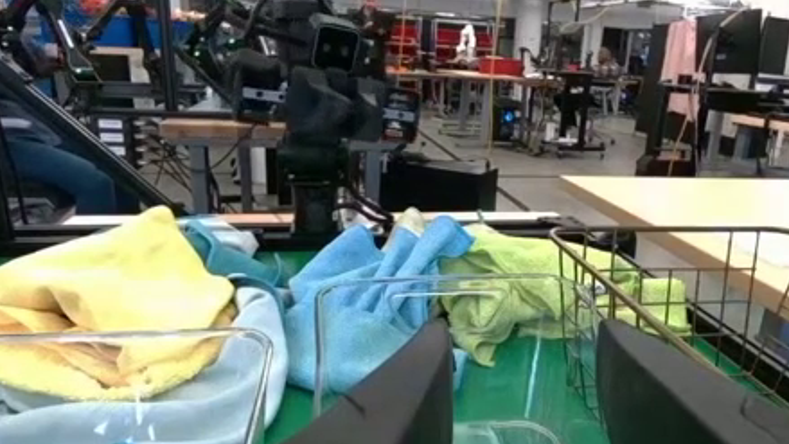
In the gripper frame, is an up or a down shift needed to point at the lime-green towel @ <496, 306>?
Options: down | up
down
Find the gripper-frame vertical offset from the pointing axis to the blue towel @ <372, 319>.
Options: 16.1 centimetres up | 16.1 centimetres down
16.1 centimetres down
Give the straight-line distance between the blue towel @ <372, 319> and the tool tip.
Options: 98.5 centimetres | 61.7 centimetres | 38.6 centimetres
38.6 centimetres
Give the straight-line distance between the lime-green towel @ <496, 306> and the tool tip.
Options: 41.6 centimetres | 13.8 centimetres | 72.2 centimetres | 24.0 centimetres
41.6 centimetres
